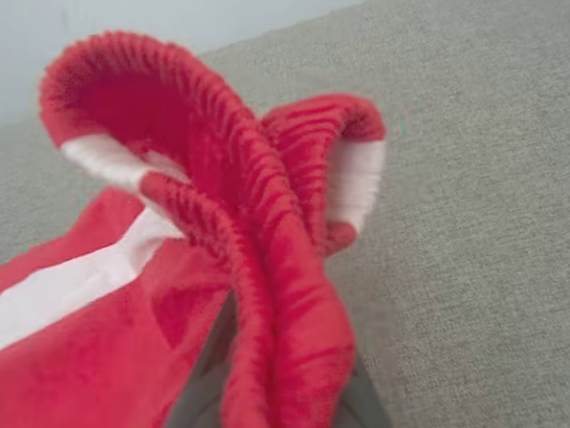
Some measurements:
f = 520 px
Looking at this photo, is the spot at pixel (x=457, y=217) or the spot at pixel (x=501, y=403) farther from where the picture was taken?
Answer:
spot at pixel (x=457, y=217)
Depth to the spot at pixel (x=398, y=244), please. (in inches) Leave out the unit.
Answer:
8
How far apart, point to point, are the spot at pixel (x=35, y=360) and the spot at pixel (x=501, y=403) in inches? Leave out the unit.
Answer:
7
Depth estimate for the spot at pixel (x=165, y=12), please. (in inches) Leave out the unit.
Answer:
20
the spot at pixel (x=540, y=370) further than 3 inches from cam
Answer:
Yes.
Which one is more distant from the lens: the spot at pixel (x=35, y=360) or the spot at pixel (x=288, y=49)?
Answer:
spot at pixel (x=288, y=49)
